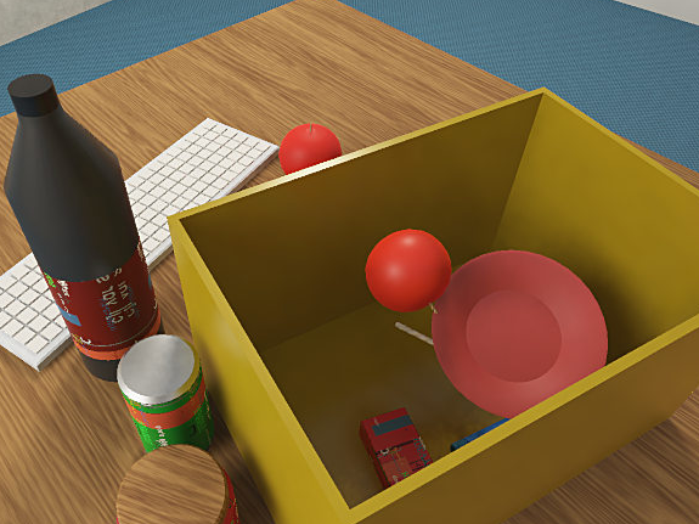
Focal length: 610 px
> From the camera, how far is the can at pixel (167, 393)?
46.1 centimetres
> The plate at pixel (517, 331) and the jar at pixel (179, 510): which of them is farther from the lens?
The plate
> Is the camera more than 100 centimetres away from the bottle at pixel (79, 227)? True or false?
False
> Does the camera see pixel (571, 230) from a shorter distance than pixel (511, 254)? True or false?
False
